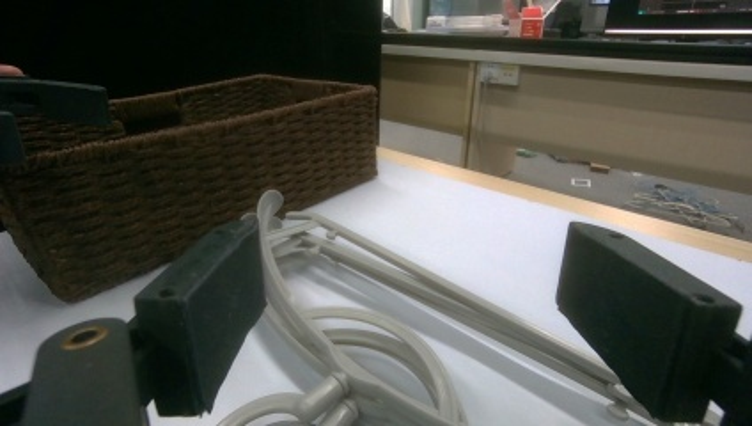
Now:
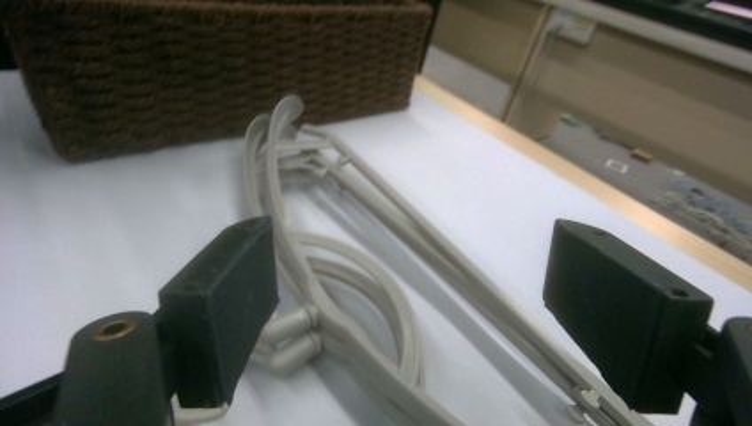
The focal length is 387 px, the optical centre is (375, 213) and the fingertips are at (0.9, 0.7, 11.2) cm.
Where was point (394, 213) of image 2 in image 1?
[392, 270]
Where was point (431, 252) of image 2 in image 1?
[437, 297]
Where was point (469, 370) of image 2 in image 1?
[504, 398]
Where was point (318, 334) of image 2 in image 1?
[352, 400]
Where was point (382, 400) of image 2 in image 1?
out of view
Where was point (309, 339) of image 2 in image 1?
[345, 407]
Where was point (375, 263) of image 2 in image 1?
[387, 320]
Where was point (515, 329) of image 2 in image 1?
[535, 345]
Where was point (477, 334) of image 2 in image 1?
[502, 362]
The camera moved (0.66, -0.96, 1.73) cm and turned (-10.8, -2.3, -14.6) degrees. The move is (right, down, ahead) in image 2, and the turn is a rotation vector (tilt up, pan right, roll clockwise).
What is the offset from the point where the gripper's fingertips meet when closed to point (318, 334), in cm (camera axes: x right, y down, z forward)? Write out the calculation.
Match in image 1: (352, 400)
Lens distortion: small
Without the rotation = (352, 400) rotated by (10.8, 2.3, 14.6) degrees = (334, 308)
Parallax in y = 308 − 334 = -26 px
Pixels from centre = 308 − 213 = 95 px
Depth = (focal length × move down − pixels from centre × move ahead) / parallax = (387 × (-0.96) − 95 × 1.73) / (-26) = (-371.52 − 164.35) / (-26) = -535.87 / (-26) = 20.6 cm
Right of the camera = (x − centre x) × depth / focal length = (318 − 375) × 20.6 / 387 = -3.0 cm
Down from the camera = (y − centre y) × depth / focal length = (334 − 213) × 20.6 / 387 = 6.4 cm
From the fingertips = (right, down, depth) − fingertips = (-3.0, 6.4, 20.6) − (0.9, 0.7, 11.2) = (-3.9, 5.7, 9.4) cm
Would closing now pinch that exact spot? no
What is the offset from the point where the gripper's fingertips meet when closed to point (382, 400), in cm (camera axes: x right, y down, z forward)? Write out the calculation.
Match in image 1: out of view, so can't triangulate
Estimated depth ≈ 19.9 cm
Right of the camera = (x − centre x) × depth / focal length = (382 − 375) × 19.9 / 387 = 0.4 cm
Down from the camera = (y − centre y) × depth / focal length = (400 − 213) × 19.9 / 387 = 9.6 cm
From the fingertips = (right, down, depth) − fingertips = (0.4, 9.6, 19.9) − (0.9, 0.7, 11.2) = (-0.5, 8.9, 8.7) cm
Would closing now pinch that exact spot? no
